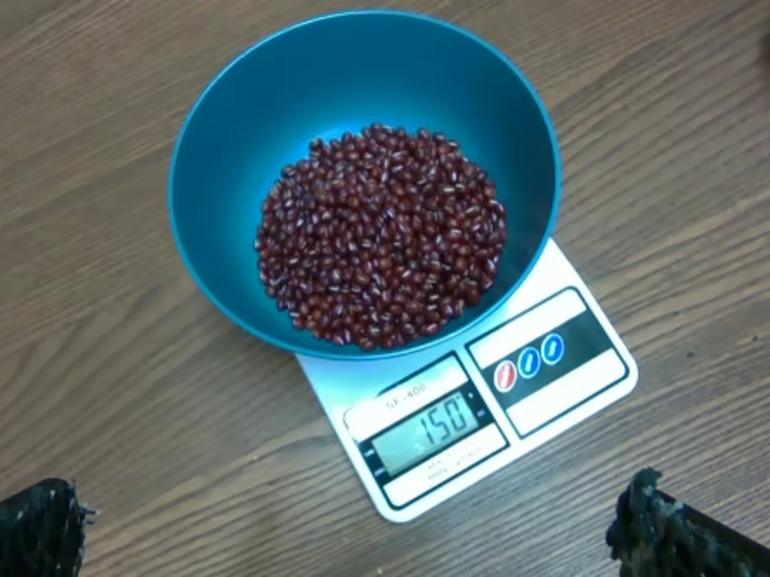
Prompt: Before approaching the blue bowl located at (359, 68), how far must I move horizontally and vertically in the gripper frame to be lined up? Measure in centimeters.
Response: right 0.2 and up 5.8

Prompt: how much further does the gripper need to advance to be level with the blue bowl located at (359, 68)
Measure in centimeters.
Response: 24.2

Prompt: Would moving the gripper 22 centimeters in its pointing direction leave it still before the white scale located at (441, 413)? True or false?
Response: False

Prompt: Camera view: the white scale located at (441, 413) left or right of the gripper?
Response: right

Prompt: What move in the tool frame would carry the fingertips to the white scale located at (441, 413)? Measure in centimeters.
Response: right 4.4, down 10.2 and forward 16.7

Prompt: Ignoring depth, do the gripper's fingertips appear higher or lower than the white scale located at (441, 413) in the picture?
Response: Lower

